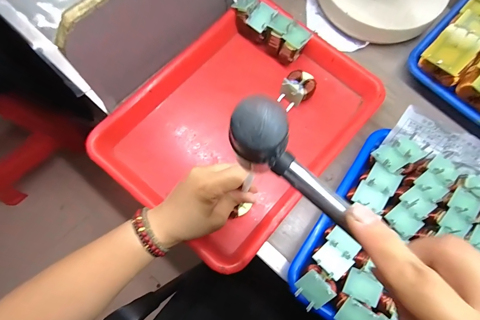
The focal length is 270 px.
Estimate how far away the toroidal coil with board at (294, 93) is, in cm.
37.7
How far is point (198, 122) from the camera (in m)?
0.34
